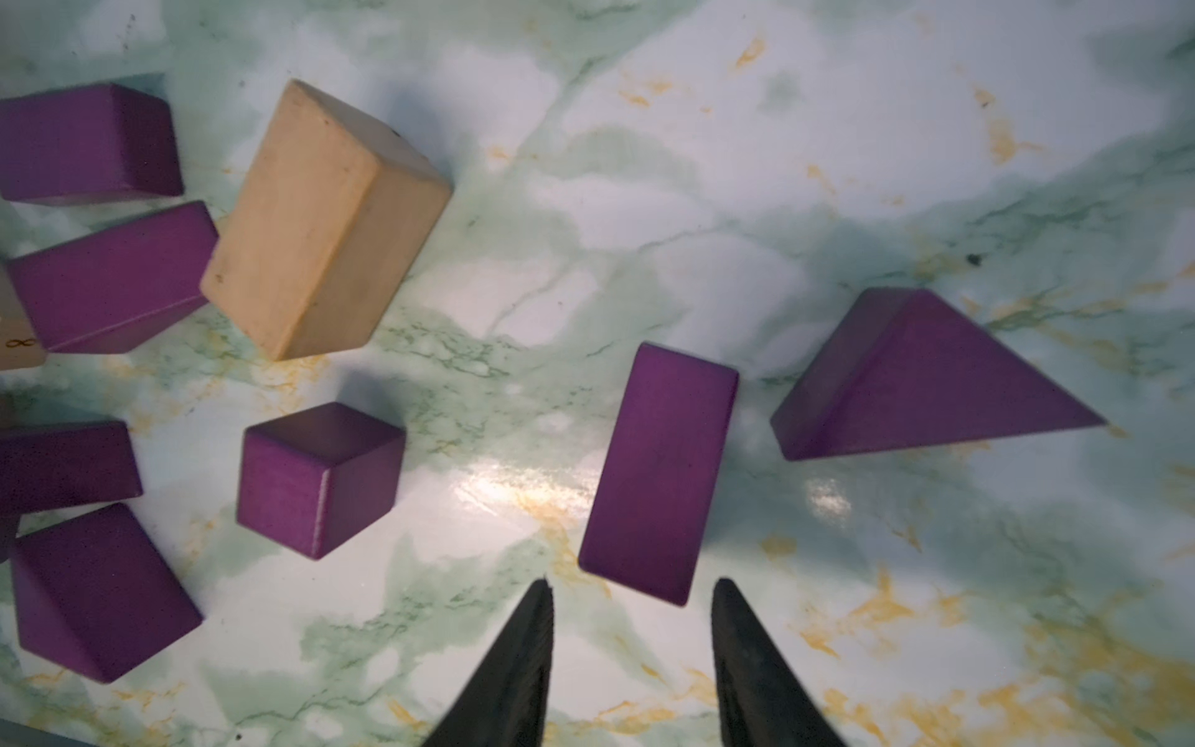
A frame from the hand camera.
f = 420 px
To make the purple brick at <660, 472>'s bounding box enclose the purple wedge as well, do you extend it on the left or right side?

Right.

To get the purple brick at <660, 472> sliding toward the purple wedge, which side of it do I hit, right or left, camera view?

Left.

